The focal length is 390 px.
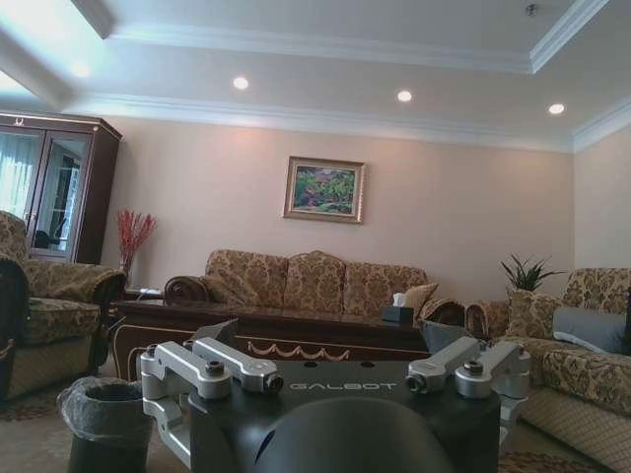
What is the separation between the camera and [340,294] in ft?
11.404

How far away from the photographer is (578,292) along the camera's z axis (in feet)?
8.347

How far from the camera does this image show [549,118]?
3.732m

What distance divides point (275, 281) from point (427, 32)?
2.357 metres

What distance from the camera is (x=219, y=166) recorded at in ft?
12.972

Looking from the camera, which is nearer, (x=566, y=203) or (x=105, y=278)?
(x=105, y=278)

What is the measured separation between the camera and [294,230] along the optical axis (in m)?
3.862

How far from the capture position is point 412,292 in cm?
316.0

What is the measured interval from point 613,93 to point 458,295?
2.168m

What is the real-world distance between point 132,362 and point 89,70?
312.8cm

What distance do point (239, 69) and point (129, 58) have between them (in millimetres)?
961

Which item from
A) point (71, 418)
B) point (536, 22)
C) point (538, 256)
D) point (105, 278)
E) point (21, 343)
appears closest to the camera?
point (71, 418)

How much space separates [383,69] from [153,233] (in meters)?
2.647

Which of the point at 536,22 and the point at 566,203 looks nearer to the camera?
the point at 536,22

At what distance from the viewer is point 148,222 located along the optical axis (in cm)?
381.1

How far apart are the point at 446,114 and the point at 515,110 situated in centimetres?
62.7

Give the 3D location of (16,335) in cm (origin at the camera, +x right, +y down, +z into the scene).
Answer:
(-126.4, 41.2, 164.4)

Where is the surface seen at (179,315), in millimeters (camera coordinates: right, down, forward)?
(-575, 336, 1702)

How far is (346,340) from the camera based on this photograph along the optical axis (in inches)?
67.04

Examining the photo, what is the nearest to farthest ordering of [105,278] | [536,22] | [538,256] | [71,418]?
[71,418], [105,278], [536,22], [538,256]

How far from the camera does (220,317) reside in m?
1.664

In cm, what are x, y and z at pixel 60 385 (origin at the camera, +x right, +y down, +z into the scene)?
(-132.2, 77.5, 202.6)
